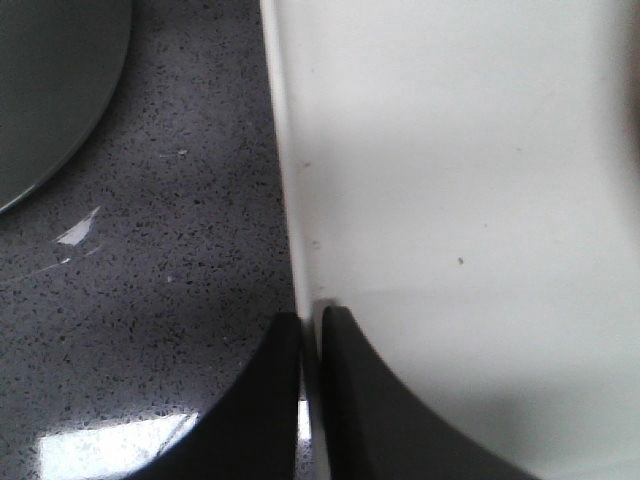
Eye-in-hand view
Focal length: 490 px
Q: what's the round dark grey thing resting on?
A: the dark speckled surface
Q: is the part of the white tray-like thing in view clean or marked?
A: mostly clean, a few small specks
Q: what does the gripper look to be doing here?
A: It seems to be gripping or reaching for the edge of a white tray-like item.
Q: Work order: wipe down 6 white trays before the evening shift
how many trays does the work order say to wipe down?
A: 6 trays
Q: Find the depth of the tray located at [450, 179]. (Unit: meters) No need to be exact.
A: 0.15 m.
